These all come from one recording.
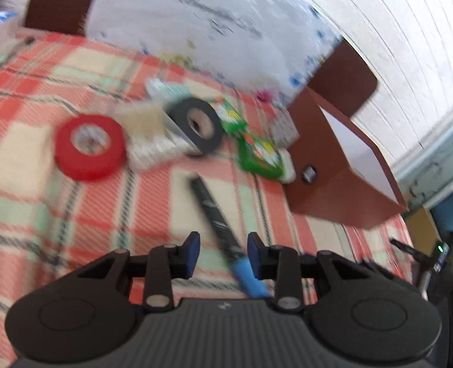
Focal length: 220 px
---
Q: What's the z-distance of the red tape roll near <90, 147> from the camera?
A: approx. 17.4 cm
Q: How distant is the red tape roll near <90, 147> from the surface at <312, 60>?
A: approx. 45.5 cm
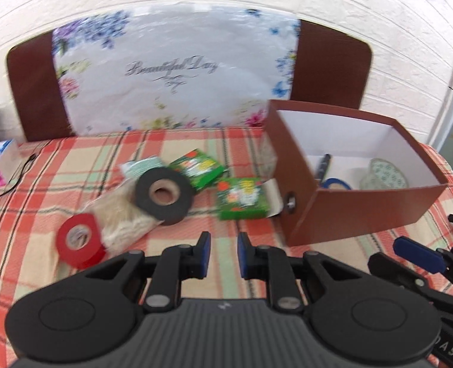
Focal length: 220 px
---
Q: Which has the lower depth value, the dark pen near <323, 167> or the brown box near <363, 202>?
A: the brown box
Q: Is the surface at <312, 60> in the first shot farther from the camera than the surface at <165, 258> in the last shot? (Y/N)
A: Y
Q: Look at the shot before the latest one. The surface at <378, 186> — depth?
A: approx. 42.2 cm
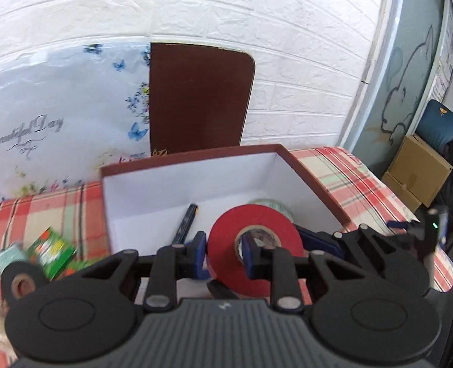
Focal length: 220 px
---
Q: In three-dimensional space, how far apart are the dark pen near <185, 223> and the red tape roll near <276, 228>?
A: approx. 20.3 cm
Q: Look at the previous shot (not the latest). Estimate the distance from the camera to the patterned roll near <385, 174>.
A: approx. 33.6 cm
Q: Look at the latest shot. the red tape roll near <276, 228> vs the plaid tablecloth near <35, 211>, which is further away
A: the plaid tablecloth
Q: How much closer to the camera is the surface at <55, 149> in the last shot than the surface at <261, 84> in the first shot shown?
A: 15.0 cm
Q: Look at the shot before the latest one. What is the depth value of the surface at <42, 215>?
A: approx. 24.5 cm
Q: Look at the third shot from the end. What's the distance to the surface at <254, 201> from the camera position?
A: approx. 26.2 cm
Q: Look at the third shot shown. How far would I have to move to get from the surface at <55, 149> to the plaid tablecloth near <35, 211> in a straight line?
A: approx. 11.4 cm
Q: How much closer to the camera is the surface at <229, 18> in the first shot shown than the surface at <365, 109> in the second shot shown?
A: 17.1 cm
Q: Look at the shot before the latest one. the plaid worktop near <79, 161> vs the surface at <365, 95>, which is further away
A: the surface at <365, 95>
